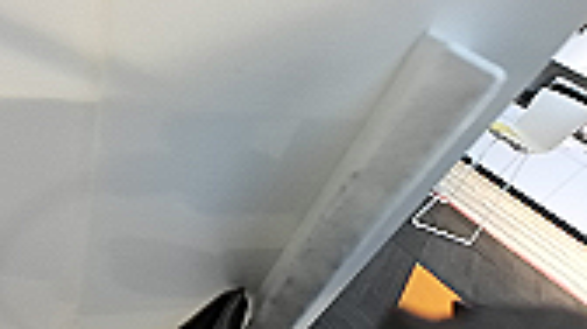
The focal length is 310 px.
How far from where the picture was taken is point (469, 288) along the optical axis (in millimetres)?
1867

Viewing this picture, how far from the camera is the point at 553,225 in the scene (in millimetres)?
2993

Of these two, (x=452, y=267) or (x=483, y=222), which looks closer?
(x=452, y=267)

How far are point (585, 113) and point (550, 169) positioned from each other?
169.0 cm

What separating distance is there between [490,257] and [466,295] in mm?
682

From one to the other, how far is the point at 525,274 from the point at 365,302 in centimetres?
169.7

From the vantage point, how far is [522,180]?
123.20 inches

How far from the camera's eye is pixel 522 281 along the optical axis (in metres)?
2.239

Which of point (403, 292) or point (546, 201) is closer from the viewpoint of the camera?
point (403, 292)

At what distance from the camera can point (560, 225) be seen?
116.81 inches

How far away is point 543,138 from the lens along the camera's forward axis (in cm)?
167.8

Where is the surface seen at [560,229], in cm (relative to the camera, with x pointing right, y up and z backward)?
(259.2, -53.8, -296.8)

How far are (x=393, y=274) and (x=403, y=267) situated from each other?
0.116 meters

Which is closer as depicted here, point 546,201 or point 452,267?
point 452,267

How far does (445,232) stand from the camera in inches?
89.21

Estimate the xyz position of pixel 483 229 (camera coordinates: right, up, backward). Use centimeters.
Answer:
(162.5, -47.0, -260.3)

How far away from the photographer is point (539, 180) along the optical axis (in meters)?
3.038
